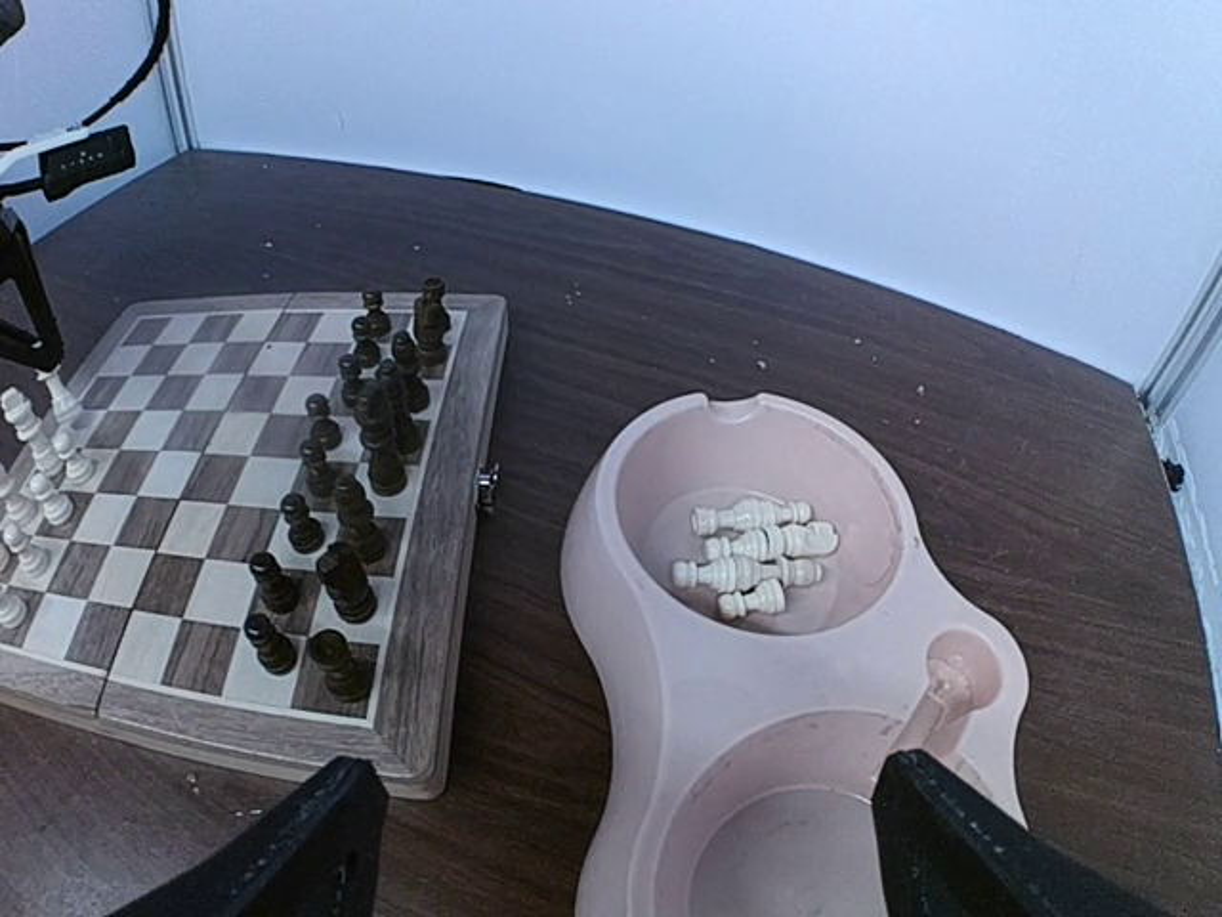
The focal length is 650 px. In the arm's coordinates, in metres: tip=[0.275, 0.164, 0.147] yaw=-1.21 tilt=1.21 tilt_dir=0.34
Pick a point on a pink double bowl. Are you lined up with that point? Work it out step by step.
Pink double bowl: pixel (757, 725)
Going straight down, the gripper lands at: (608, 880)
Gap right in the picture ~ 0.047 m
Gap up in the picture ~ 0.048 m
Picture right, in the arm's axes = (cos(yaw), sin(yaw)) = (cos(-1.21), sin(-1.21)) = (0.353, -0.936)
Picture up, in the arm's axes = (-sin(yaw), cos(yaw)) = (0.936, 0.353)
Move = gap right * picture right + gap up * picture up = 0.047 * (0.353, -0.936) + 0.048 * (0.936, 0.353) = (0.062, -0.027) m
New position = tip + move = (0.275, 0.164) + (0.062, -0.027) = (0.337, 0.137) m
Distance to move = sqrt(0.062**2 + (-0.027)**2) = 0.068 m
Lined up (within 0.02 m)? 0.068 >= 0.02, so no
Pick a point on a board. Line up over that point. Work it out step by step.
Board: pixel (128, 648)
Going straight down, the gripper lands at: (608, 880)
Gap right in the picture ~ -0.197 m
Gap up in the picture ~ 0.061 m
Picture right, in the arm's axes = (cos(yaw), sin(yaw)) = (cos(-1.21), sin(-1.21)) = (0.353, -0.936)
Picture up, in the arm's axes = (-sin(yaw), cos(yaw)) = (0.936, 0.353)
Move = gap right * picture right + gap up * picture up = -0.197 * (0.353, -0.936) + 0.061 * (0.936, 0.353) = (-0.012, 0.206) m
New position = tip + move = (0.275, 0.164) + (-0.012, 0.206) = (0.263, 0.370) m
Distance to move = sqrt((-0.012)**2 + 0.206**2) = 0.206 m
Lined up before moving (within 0.02 m)? 0.206 >= 0.02, so no
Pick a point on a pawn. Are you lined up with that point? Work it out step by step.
Pawn: pixel (273, 648)
Going straight down, the gripper lands at: (608, 880)
Gap right in the picture ~ -0.122 m
Gap up in the picture ~ 0.068 m
Picture right, in the arm's axes = (cos(yaw), sin(yaw)) = (cos(-1.21), sin(-1.21)) = (0.353, -0.936)
Picture up, in the arm's axes = (-sin(yaw), cos(yaw)) = (0.936, 0.353)
Move = gap right * picture right + gap up * picture up = -0.122 * (0.353, -0.936) + 0.068 * (0.936, 0.353) = (0.021, 0.138) m
New position = tip + move = (0.275, 0.164) + (0.021, 0.138) = (0.296, 0.302) m
Distance to move = sqrt(0.021**2 + 0.138**2) = 0.140 m
Lined up (within 0.02 m)? 0.140 >= 0.02, so no
